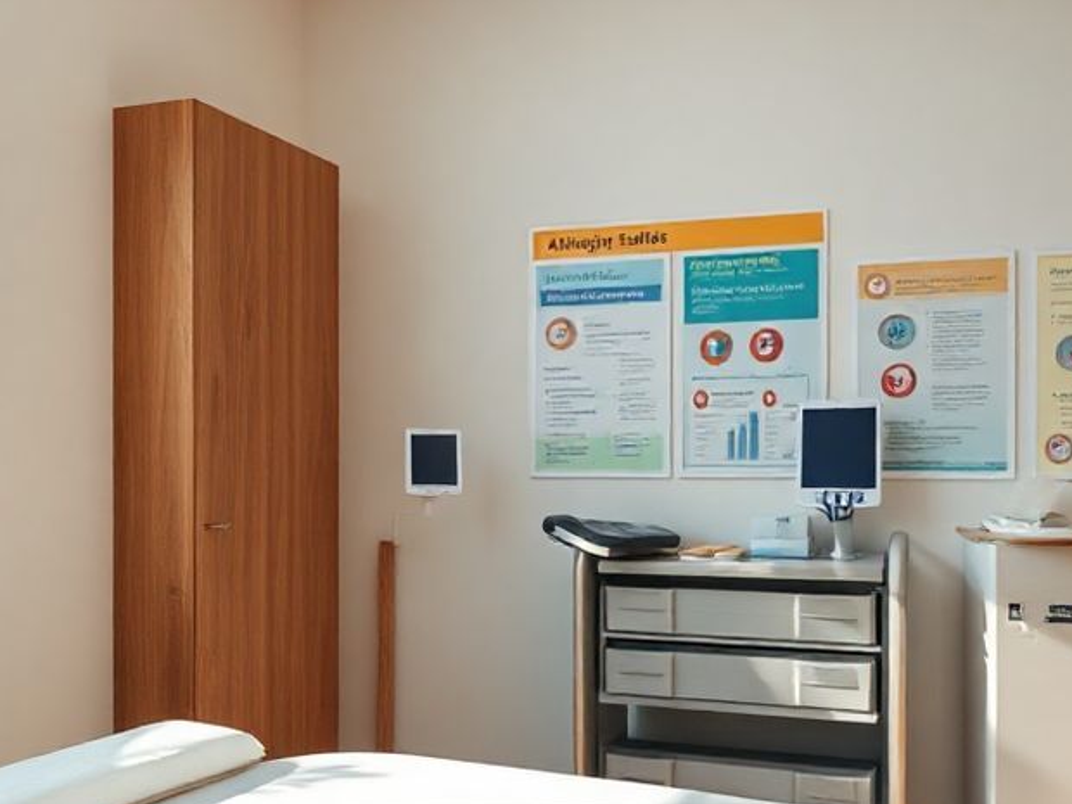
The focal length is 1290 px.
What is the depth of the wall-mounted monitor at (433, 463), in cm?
377.0
